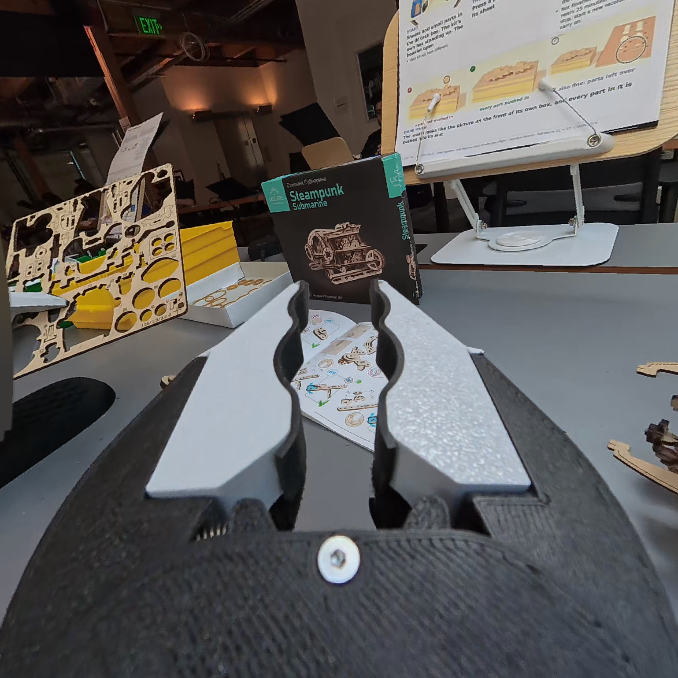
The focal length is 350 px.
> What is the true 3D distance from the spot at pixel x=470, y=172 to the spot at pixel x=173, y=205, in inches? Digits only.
13.4
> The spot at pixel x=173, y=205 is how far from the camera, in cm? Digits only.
31.9
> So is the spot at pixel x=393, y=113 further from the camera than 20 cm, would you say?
yes
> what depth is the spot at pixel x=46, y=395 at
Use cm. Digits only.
40.8
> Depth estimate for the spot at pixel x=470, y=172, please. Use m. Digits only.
0.419
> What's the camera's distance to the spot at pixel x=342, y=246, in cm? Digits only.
43.0
